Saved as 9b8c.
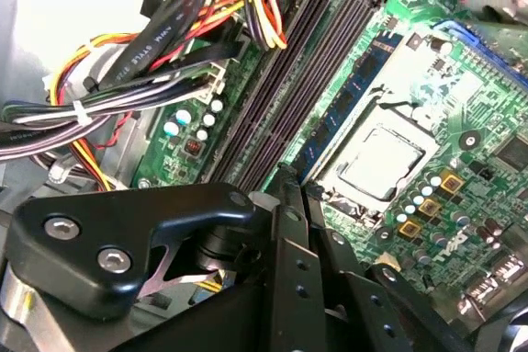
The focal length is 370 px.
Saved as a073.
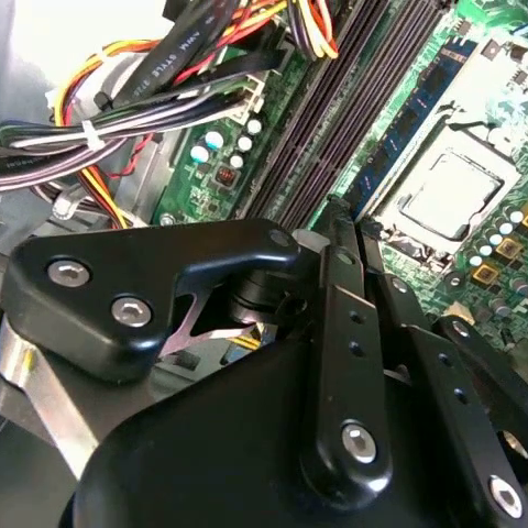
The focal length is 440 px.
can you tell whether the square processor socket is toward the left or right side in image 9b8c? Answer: right
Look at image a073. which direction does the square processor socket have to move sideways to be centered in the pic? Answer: left
